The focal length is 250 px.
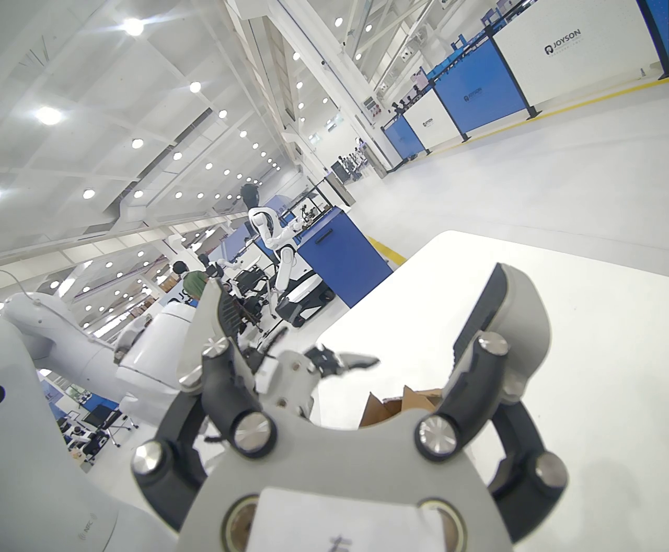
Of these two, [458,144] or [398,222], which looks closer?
[398,222]

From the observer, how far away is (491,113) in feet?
11.682

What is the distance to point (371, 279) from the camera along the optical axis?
5.937ft

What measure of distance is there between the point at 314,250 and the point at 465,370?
5.336 feet

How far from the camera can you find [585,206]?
138.7 cm

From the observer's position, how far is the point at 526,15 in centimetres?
223.9

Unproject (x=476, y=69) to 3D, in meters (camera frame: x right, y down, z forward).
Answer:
(1.826, -2.589, 3.208)

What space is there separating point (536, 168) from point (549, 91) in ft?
4.840

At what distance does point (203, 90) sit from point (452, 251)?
18.947 feet

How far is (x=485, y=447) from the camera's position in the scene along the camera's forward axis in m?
0.313

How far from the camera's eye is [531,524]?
0.049 metres

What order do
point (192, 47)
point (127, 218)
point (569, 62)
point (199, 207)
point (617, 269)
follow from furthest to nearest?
point (199, 207)
point (127, 218)
point (192, 47)
point (569, 62)
point (617, 269)

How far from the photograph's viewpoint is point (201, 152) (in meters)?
5.896

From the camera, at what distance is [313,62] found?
4.158 meters

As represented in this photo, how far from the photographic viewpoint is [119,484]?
8.668 feet

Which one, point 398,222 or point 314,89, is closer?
point 398,222

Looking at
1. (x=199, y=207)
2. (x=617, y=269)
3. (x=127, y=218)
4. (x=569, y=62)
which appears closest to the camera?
(x=617, y=269)

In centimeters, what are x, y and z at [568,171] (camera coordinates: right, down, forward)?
(165.8, -67.3, 174.0)

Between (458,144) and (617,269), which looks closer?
(617,269)

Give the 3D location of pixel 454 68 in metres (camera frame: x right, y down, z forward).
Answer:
(1.656, -2.808, 3.480)

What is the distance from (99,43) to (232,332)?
4631 mm

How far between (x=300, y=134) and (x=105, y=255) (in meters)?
5.191

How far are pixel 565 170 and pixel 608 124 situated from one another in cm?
60.4
